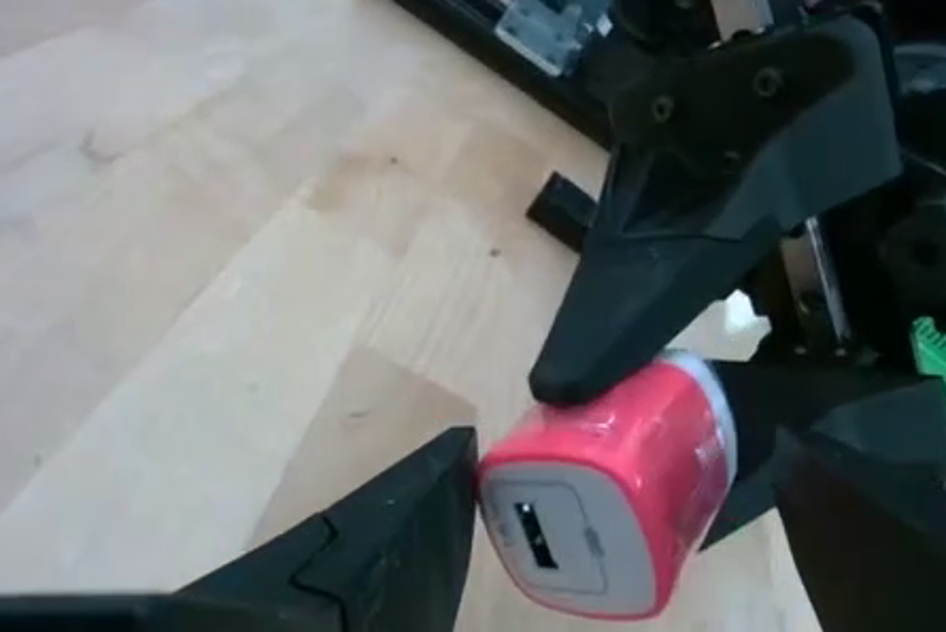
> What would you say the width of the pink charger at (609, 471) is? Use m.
0.042
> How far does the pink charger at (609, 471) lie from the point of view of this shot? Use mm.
92
